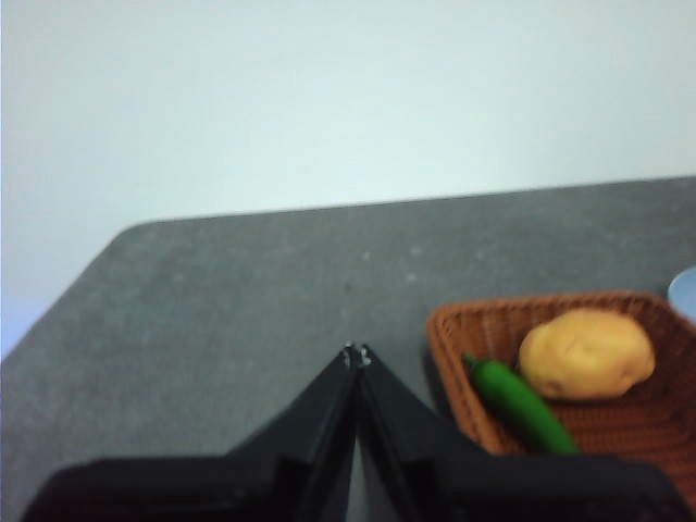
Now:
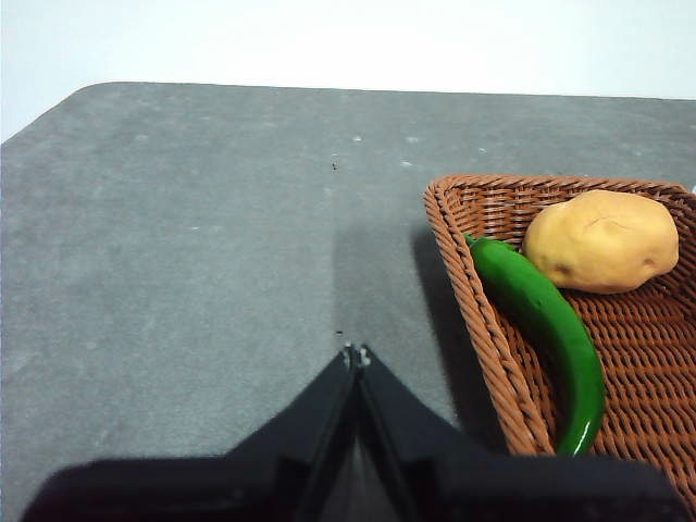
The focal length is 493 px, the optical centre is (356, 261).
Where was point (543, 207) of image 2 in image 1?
[531, 325]
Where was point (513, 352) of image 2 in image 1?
hidden
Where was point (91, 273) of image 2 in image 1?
[149, 421]
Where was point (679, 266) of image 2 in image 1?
[659, 369]
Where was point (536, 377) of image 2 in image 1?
hidden
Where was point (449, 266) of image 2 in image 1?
[451, 400]
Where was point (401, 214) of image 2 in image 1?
[411, 331]
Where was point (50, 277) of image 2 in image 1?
[115, 429]
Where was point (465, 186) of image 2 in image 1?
[461, 314]
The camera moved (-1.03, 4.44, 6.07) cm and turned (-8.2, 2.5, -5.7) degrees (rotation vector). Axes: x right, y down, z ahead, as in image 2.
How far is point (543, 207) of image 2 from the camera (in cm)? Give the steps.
Match in image 1: (531, 325)
Lens distortion: small
Corrected for the turn = (531, 325) rotated by (8.2, -2.5, 5.7) degrees = (502, 269)
Disparity in y = 269 - 207 = 62 px
Pixels from centre = 269 - 261 = 8 px
Depth = (focal length * move down - pixels from centre * move ahead) / disparity = (493 * 4.44 - 8 * 6.07) / 62 = (2188.92 - 48.56) / 62 = 2140.36 / 62 = 34.5 cm
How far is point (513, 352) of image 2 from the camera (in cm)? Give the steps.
Match in image 1: hidden, so can't triangulate
Depth ~ 28.1 cm
